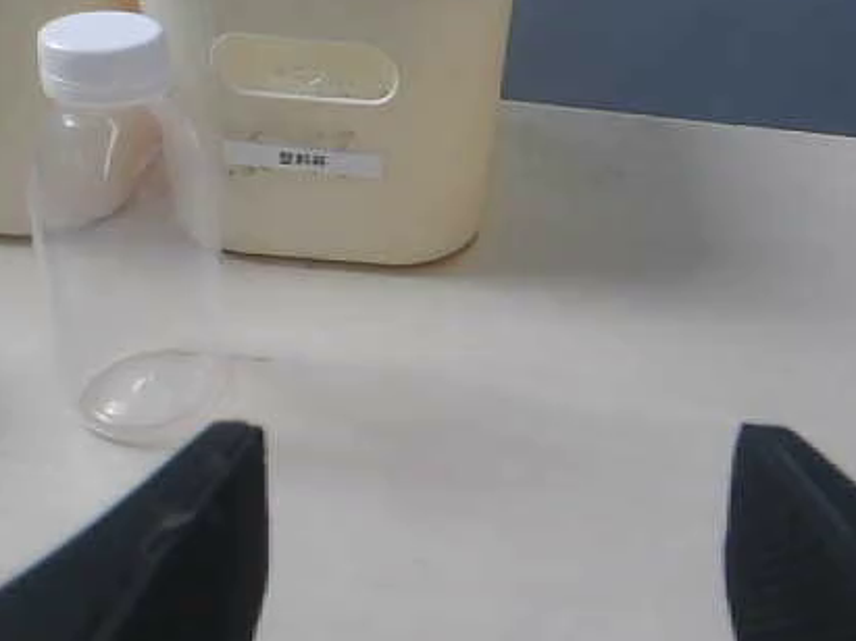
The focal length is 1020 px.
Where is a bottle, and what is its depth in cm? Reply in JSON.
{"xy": [126, 175], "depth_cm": 33.6}
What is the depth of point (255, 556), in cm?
11.3
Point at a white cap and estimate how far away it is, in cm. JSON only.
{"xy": [103, 57], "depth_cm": 32.0}
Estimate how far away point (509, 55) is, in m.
0.99
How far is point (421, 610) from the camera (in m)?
0.33
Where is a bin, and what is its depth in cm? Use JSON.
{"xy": [338, 36], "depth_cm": 42.6}
